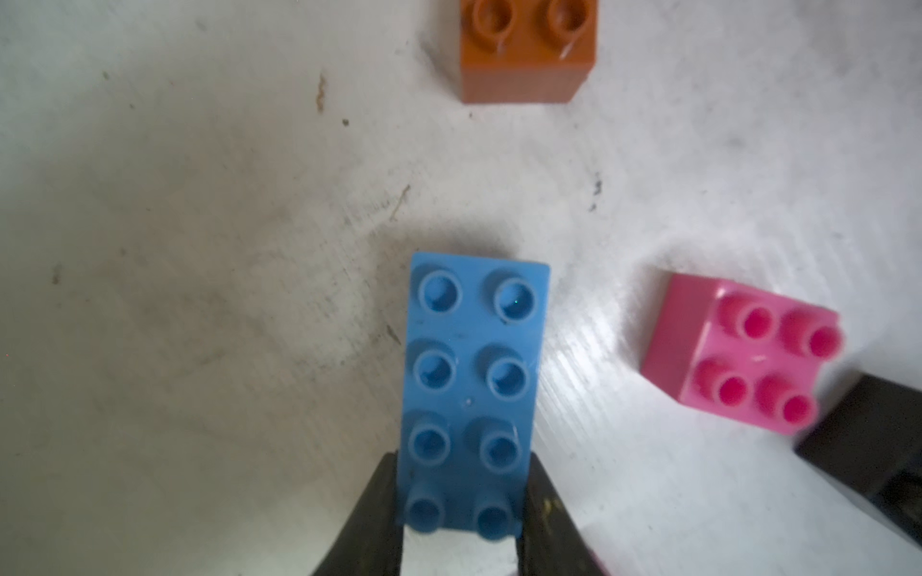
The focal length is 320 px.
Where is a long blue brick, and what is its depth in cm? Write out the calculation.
Position in the image: (478, 301)
Edges: (403, 390), (534, 403)
Size in the image = sqrt((534 - 403)^2 + (403 - 390)^2) = 132 px
True size ≈ 3.2 cm
Distance = focal length * true size / size in the image = 320 * 3.2 / 132 = 7.8 cm
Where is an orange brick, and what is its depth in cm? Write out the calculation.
Position in the image: (526, 41)
Edges: (460, 51), (595, 51)
Size in the image = 595 - 460 = 135 px
True size ≈ 3.1 cm
Distance = focal length * true size / size in the image = 320 * 3.1 / 135 = 7.3 cm
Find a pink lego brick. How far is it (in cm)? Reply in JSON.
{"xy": [741, 344], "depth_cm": 8.0}
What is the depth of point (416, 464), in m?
0.079
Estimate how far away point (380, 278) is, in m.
0.100
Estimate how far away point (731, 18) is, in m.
0.088
